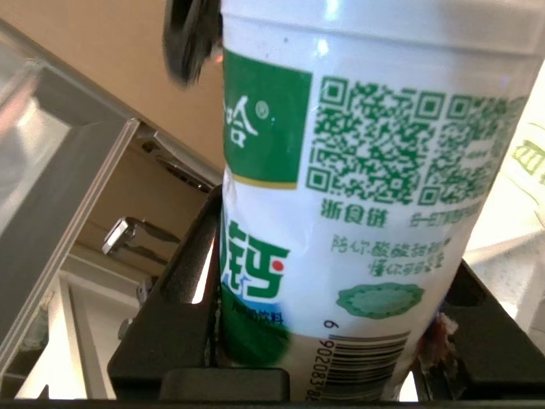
- pixel <538, 176>-pixel <498, 274> closer to camera: pixel <538, 176>
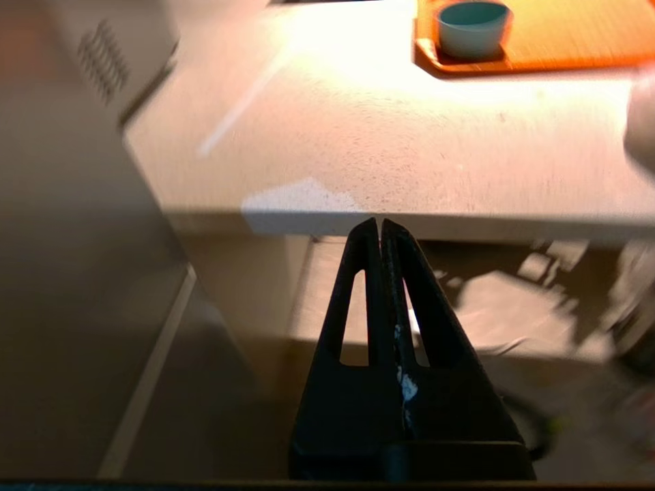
- pixel <331, 84>-pixel <35, 232> closer to camera: pixel <35, 232>
